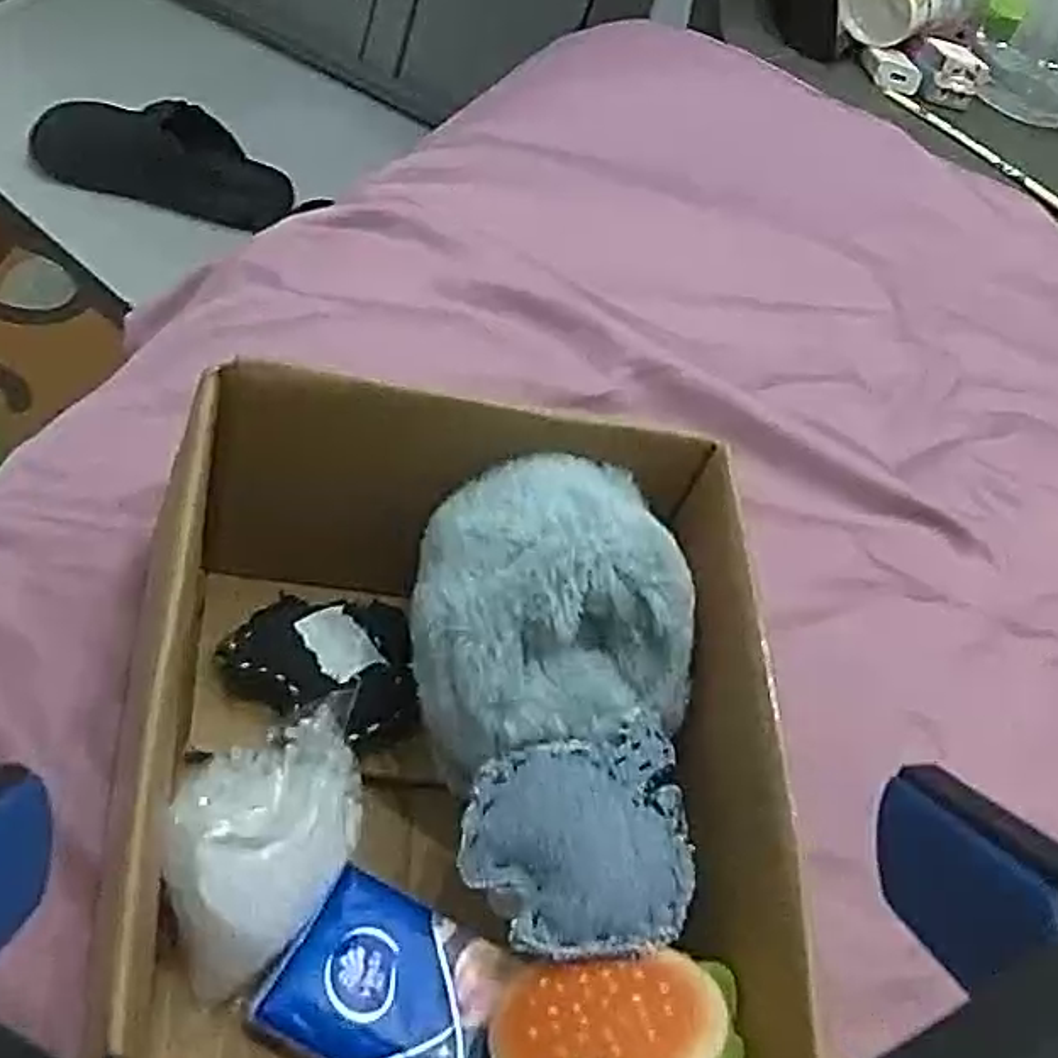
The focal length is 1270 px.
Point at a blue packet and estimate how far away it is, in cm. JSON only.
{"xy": [384, 994], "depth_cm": 30.3}
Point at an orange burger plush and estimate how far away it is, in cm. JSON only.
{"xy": [582, 1033], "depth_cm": 27.8}
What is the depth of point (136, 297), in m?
1.16
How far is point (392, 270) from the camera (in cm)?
52.2
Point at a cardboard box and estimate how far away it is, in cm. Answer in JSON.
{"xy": [309, 482], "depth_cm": 37.7}
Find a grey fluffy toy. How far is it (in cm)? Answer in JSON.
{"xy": [553, 589], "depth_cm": 32.4}
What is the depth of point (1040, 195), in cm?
78.9
